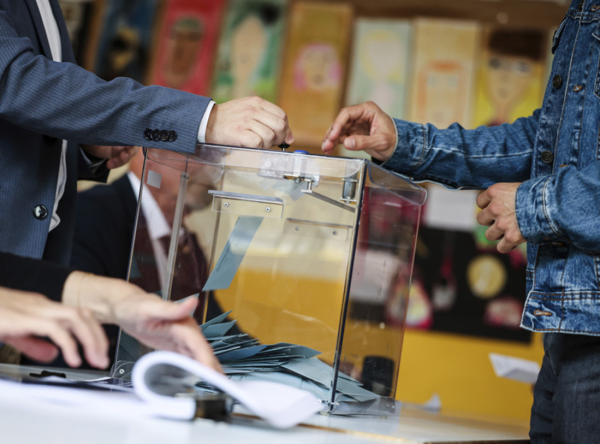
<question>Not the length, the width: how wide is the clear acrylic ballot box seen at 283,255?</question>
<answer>Something like 1.2 ft.</answer>
